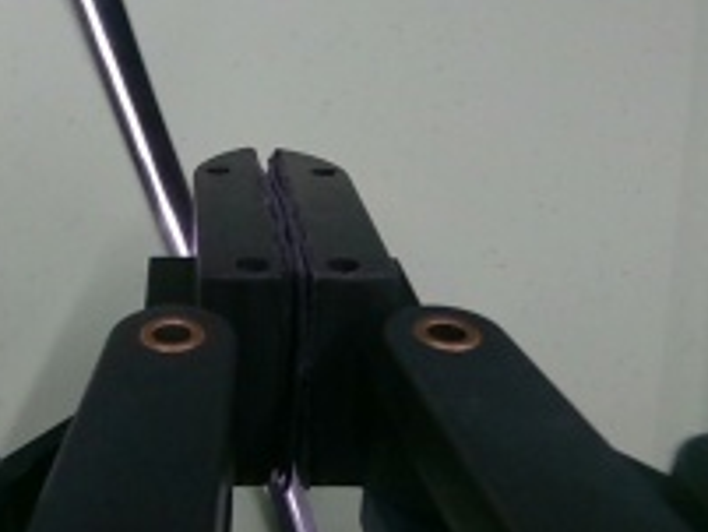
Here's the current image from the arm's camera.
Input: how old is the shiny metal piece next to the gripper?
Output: Can't tell its age from the photo.
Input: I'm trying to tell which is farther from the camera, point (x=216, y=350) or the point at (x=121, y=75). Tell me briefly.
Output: The point at (x=121, y=75) is further away.
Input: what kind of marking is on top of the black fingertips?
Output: small round dark holes
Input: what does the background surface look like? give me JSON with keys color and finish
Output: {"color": "pale grey", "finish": "mostly plain with faint specks"}
